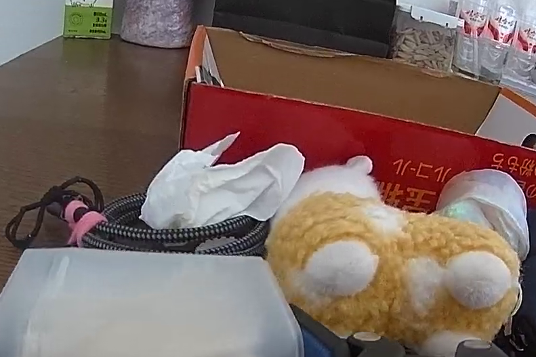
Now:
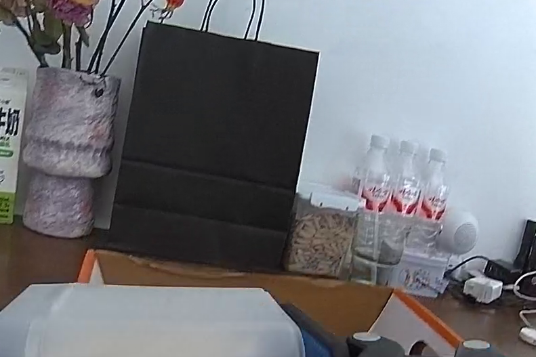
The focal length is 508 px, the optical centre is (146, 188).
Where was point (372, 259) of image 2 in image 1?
[473, 76]
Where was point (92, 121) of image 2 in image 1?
out of view
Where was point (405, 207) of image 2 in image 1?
[502, 36]
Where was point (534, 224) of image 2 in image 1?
out of view
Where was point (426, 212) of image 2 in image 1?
[522, 43]
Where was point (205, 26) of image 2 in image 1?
out of view
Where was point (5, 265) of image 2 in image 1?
[107, 64]
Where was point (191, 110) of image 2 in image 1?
out of view
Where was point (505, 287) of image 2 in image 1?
out of view
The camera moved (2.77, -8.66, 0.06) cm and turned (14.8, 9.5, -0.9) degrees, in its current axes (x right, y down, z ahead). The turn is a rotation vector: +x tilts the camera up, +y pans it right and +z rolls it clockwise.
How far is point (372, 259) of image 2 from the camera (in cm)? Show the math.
Match in image 1: (473, 76)
Lens distortion: too large to triangulate
Depth by eye ~ 69.6 cm
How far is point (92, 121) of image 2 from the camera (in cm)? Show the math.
Match in image 1: out of view, so can't triangulate
Depth by eye ~ 69.5 cm
